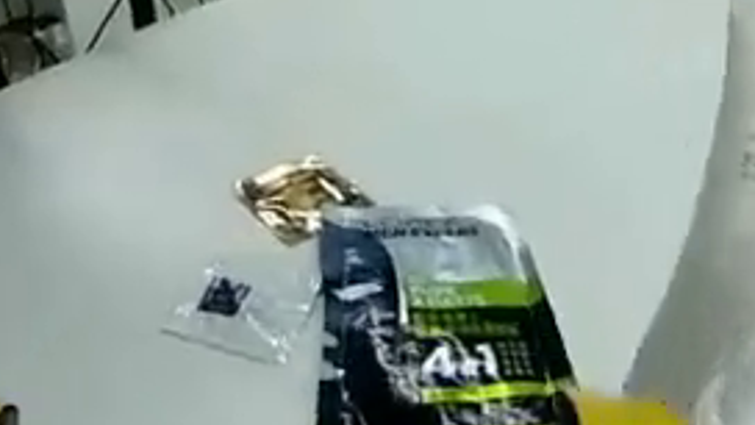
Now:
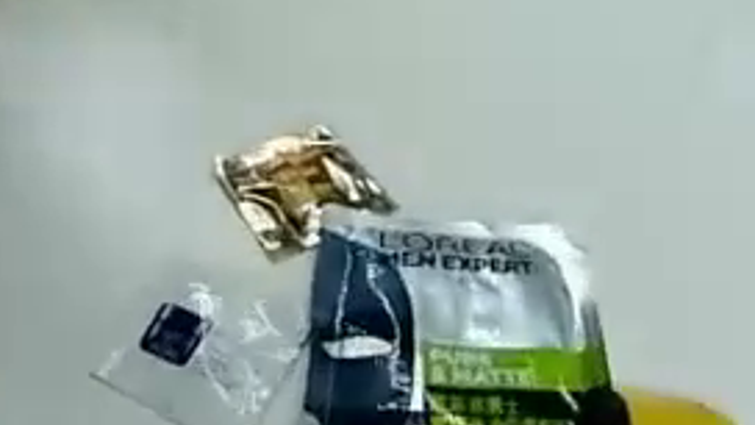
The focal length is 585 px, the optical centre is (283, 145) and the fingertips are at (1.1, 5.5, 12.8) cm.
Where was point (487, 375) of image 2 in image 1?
[452, 299]
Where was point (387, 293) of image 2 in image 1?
[373, 256]
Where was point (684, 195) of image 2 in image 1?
[599, 174]
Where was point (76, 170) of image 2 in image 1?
[120, 206]
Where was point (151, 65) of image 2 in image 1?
[171, 125]
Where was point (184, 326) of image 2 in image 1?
[230, 290]
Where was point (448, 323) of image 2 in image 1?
[421, 270]
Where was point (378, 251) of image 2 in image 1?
[364, 230]
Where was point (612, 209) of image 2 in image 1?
[548, 192]
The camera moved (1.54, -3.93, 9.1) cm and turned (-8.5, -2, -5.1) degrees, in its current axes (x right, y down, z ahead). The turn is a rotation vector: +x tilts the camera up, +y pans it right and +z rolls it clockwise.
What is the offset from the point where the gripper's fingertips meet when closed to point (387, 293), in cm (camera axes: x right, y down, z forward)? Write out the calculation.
Match in image 1: (373, 256)
Lens distortion: small
Corrected for the turn = (373, 256) rotated by (8.5, 2, 5.1) degrees = (386, 177)
Parallax in y = 177 - 293 = -116 px
Pixels from centre = 177 - 145 = 32 px
Depth = (focal length * move down - pixels from centre * move ahead) / parallax = (585 * (-3.93) - 32 * 9.1) / (-116) = (-2299.05 - 291.2) / (-116) = -2590.25 / (-116) = 22.3 cm
Right of the camera ≈ 4.1 cm
Down from the camera ≈ 5.8 cm
Offset = (right, down, depth) - fingertips = (4.1, 5.8, 22.3) - (1.1, 5.5, 12.8) = (3.0, 0.3, 9.5) cm
Between the fingers? no
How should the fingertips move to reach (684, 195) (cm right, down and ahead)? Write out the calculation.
Match in image 1: (599, 174)
Lens distortion: large, but it mostly cancels out here
Corrected for the turn = (599, 174) rotated by (8.5, 2, 5.1) degrees = (626, 116)
Parallax in y = 116 - 195 = -79 px
Pixels from centre = 116 - 145 = -29 px
Depth = (focal length * move down - pixels from centre * move ahead) / parallax = (585 * (-3.93) - (-29) * 9.1) / (-79) = (-2299.05 - (-263.9)) / (-79) = -2035.15 / (-79) = 25.8 cm
Right of the camera ≈ 21.4 cm
Down from the camera ≈ 2.7 cm
Offset = (right, down, depth) - fingertips = (21.4, 2.7, 25.8) - (1.1, 5.5, 12.8) = (20.3, -2.8, 13.0) cm
Between the fingers? no
